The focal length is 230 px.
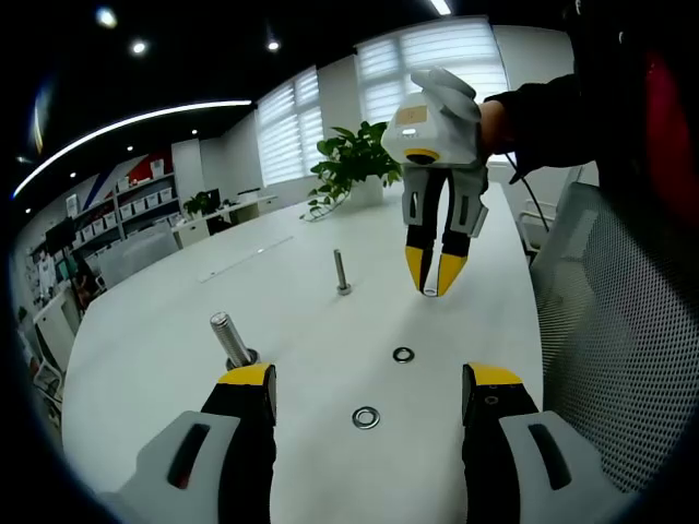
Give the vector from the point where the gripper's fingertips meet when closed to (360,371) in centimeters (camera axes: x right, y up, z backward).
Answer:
(-0.7, -2.9, -6.6)

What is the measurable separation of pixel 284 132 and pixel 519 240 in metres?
4.22

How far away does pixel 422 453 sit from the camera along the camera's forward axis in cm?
10.7

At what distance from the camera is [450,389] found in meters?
0.15

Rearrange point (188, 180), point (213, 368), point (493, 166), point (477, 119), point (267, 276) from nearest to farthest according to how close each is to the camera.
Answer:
point (477, 119)
point (213, 368)
point (267, 276)
point (493, 166)
point (188, 180)

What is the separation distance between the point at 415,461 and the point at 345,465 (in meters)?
0.04

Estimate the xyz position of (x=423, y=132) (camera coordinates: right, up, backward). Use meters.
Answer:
(0.039, 0.090, -0.131)

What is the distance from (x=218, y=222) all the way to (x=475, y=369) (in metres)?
3.65

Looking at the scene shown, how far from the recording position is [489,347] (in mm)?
181

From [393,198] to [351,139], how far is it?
343mm

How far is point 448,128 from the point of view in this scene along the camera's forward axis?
0.419ft

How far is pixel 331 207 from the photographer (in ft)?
3.21

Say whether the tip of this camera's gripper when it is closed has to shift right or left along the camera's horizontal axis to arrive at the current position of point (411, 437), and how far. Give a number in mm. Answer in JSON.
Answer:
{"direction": "right", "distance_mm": 27}

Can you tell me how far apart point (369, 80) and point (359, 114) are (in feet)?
1.73

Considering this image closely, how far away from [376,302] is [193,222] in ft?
9.90

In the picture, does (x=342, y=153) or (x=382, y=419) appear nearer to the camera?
(x=382, y=419)

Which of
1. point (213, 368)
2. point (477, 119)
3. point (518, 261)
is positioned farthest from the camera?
point (518, 261)

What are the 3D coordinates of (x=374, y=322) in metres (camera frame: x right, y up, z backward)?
(0.010, -0.058, -0.243)

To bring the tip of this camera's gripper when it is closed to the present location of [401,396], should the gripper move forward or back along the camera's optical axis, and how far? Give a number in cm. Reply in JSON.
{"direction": "forward", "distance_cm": 3.7}

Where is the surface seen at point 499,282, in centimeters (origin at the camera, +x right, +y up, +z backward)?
(18.5, -1.9, -27.8)

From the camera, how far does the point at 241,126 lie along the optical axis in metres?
3.95

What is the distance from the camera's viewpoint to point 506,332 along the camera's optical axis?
192 millimetres

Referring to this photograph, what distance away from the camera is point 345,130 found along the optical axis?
0.82 metres

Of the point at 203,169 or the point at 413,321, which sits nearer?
the point at 413,321

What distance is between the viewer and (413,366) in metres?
0.18

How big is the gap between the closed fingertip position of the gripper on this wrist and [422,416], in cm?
6.1

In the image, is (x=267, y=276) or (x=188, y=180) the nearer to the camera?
(x=267, y=276)
